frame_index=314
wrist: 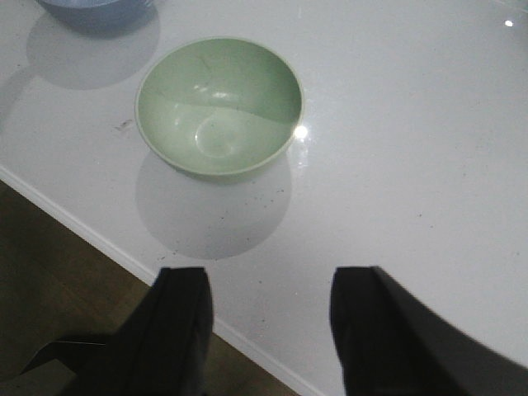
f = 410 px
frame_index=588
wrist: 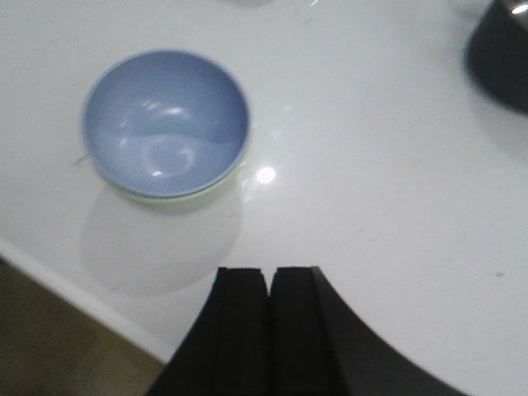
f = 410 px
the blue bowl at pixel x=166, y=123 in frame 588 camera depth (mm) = 392
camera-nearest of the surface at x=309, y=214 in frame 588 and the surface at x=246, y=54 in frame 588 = surface at x=309, y=214 in frame 588
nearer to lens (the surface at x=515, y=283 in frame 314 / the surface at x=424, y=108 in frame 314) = surface at x=515, y=283 in frame 314
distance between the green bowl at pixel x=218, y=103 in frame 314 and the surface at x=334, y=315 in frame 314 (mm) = 299
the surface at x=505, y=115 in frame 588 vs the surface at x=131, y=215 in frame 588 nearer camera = surface at x=131, y=215 in frame 588
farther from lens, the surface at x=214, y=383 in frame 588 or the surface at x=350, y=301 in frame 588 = surface at x=350, y=301 in frame 588
